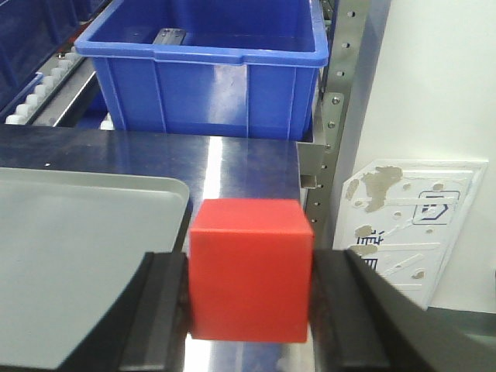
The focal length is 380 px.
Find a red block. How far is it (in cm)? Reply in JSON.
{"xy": [252, 244], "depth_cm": 10.2}
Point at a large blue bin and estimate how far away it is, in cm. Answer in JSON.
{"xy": [240, 77], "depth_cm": 53.9}
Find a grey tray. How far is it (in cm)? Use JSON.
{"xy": [78, 232], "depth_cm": 40.9}
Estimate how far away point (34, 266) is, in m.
0.37
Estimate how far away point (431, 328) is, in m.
0.07
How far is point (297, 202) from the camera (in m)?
0.13
